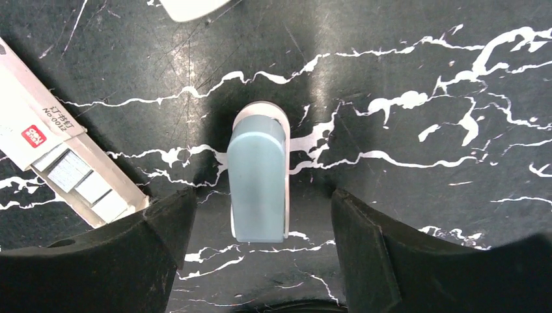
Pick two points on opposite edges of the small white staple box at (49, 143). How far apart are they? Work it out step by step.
True size ≈ 3.2 cm
Opposite edges: (22, 169), (75, 120)
Size in the image = √((75 − 22)² + (169 − 120)²) = 72 px
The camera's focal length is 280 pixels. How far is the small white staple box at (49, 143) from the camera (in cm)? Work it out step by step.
Depth = focal length × true size / size in the image = 280 × 3.2 / 72 = 12.4 cm
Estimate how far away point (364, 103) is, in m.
0.137
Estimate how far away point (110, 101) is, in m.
0.138
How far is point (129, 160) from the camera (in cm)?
14.9
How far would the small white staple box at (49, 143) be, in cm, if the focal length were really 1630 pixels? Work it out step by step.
Depth = focal length × true size / size in the image = 1630 × 3.2 / 72 = 72.4 cm
